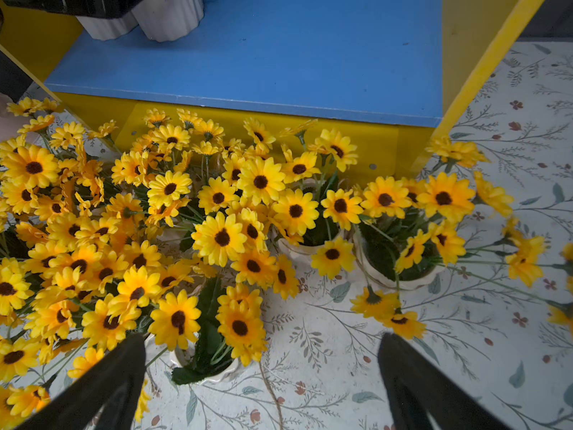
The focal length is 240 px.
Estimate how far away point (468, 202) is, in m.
0.178
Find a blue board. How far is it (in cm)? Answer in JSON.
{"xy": [332, 58], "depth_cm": 26.5}
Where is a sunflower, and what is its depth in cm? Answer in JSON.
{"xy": [334, 256], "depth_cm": 20.6}
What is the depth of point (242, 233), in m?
0.200
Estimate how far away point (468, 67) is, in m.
0.183
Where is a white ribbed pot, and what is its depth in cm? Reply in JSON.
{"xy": [167, 18], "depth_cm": 30.6}
